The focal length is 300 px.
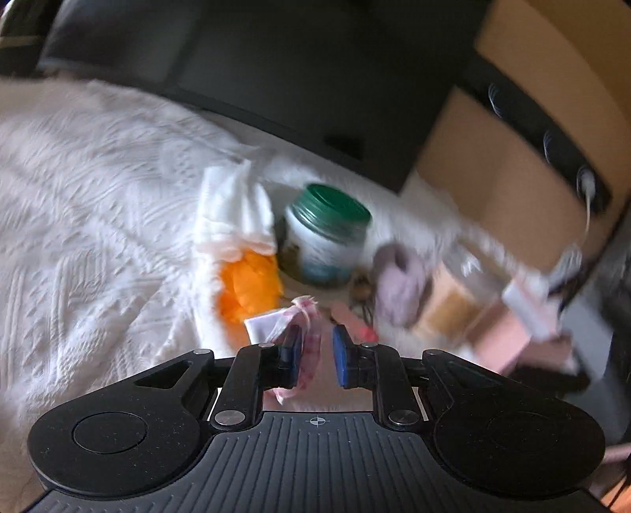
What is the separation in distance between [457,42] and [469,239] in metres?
0.37

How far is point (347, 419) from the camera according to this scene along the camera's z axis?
60mm

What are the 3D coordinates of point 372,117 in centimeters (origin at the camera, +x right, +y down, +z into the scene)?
(7.3, -19.5, 36.0)

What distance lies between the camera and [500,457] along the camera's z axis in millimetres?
42

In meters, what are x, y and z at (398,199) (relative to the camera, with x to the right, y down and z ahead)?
(0.134, -0.105, 0.476)

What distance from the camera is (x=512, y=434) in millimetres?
47

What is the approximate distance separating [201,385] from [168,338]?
110 mm

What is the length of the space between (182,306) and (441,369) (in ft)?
0.58

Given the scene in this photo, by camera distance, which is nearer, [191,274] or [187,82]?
[191,274]

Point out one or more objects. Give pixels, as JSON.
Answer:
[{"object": "thin pink-and-white cloth", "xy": [306, 351]}]

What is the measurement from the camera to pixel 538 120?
16.46 inches

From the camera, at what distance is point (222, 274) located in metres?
0.21

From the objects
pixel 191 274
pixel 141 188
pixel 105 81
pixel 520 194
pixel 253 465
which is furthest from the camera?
pixel 520 194

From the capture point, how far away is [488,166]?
493mm

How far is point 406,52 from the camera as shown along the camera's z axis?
1.034 ft

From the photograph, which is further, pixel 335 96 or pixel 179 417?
pixel 335 96

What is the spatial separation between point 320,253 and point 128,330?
0.17 m

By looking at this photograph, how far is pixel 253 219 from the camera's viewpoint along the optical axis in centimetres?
24.0
